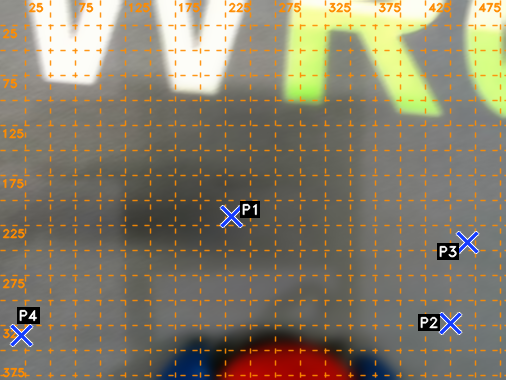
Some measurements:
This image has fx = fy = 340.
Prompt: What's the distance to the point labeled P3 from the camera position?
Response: 8.3 cm.

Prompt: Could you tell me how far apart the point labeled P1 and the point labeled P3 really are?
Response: 5.7 cm.

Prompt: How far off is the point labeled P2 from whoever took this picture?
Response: 8.4 cm.

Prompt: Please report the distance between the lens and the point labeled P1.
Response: 7.7 cm.

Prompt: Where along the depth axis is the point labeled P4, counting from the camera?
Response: 7.5 cm.

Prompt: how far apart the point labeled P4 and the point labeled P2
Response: 9.9 cm.

